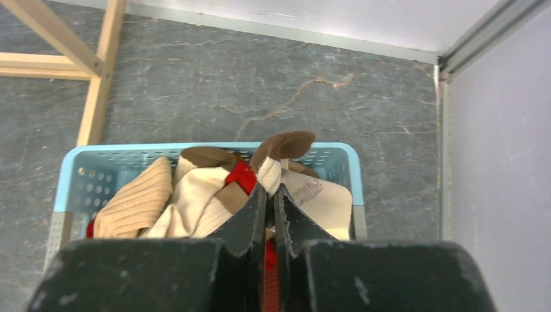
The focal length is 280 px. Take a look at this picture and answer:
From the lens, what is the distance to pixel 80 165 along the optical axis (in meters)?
0.282

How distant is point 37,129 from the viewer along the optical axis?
36.5 cm

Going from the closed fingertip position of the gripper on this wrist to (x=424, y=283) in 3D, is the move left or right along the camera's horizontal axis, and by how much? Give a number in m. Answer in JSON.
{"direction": "right", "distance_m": 0.018}

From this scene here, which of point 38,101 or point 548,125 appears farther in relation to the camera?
point 38,101

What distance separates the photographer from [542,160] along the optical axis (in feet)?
0.912

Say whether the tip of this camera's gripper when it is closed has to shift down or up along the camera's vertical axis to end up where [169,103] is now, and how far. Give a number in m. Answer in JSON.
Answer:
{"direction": "up", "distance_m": 0.089}

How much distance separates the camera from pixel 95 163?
0.300 metres

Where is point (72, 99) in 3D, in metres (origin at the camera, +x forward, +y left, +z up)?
(0.378, 0.274, 0.078)

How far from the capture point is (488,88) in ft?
1.187

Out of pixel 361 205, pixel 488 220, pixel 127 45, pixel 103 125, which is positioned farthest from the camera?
pixel 127 45

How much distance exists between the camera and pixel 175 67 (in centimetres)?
39.6

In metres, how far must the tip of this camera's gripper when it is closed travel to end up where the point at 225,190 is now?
0.143

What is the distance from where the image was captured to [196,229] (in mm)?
249

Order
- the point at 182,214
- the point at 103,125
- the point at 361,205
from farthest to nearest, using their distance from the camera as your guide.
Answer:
1. the point at 103,125
2. the point at 361,205
3. the point at 182,214

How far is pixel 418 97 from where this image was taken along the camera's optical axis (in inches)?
15.92

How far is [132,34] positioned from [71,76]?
0.335 ft

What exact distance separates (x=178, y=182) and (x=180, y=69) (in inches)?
7.14

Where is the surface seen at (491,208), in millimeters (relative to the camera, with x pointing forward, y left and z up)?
(329, -257, -61)

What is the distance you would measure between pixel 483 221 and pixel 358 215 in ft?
0.596

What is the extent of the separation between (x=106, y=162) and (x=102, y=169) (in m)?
0.011

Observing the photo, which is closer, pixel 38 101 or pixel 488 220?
pixel 488 220

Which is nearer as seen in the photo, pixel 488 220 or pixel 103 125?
pixel 488 220

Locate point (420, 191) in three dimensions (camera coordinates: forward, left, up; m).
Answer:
(0.370, -0.194, -0.046)

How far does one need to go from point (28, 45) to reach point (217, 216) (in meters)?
0.387

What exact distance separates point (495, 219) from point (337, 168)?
19.3 cm

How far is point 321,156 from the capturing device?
31.9 centimetres

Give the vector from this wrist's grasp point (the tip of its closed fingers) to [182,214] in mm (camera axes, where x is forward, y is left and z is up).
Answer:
(107, 83, -36)
